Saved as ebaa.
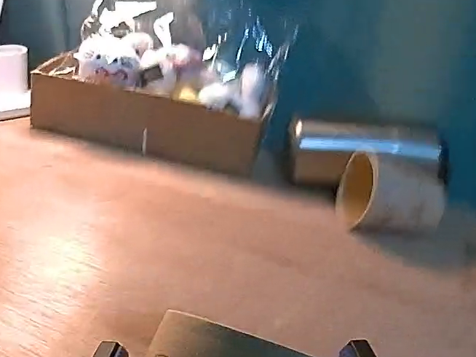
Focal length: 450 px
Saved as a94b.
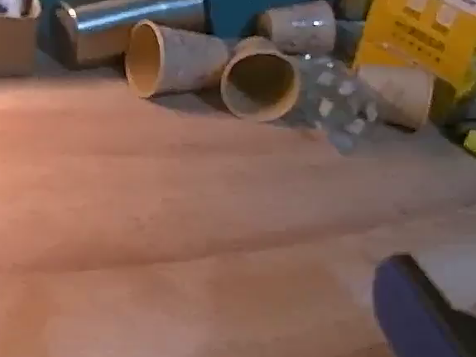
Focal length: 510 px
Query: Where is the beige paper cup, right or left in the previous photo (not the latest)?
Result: right
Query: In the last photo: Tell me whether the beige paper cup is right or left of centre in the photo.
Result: left
